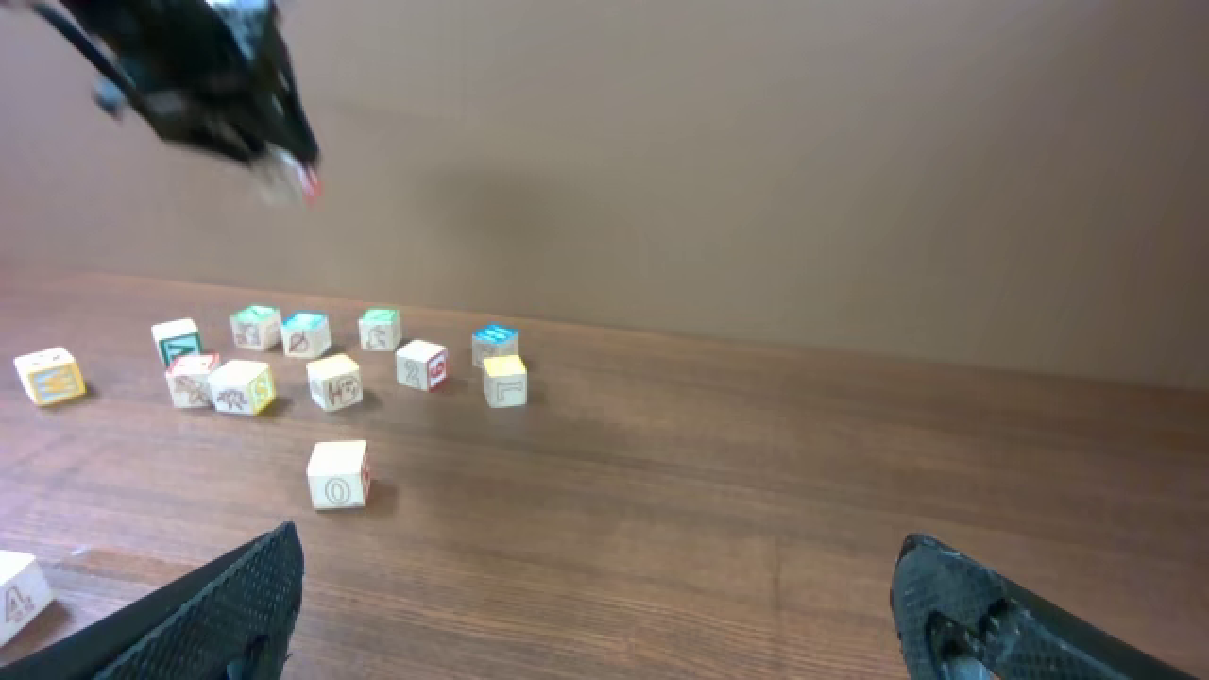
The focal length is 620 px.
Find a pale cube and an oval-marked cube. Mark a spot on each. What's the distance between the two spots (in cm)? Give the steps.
Pale cube: at (337, 469), depth ≈ 35.9 cm
Oval-marked cube: at (48, 369), depth ≈ 45.0 cm
Gap in the image plane ≈ 26.1 cm
Depth gap = 45.0 − 35.9 = 9.1 cm
Total distance = √(gap in the image plane² + depth gap²) = √(26.1² + 9.1²) = 27.6 cm
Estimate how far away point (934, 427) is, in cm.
49.2
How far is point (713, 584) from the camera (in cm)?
33.3
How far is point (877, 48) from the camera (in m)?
0.506
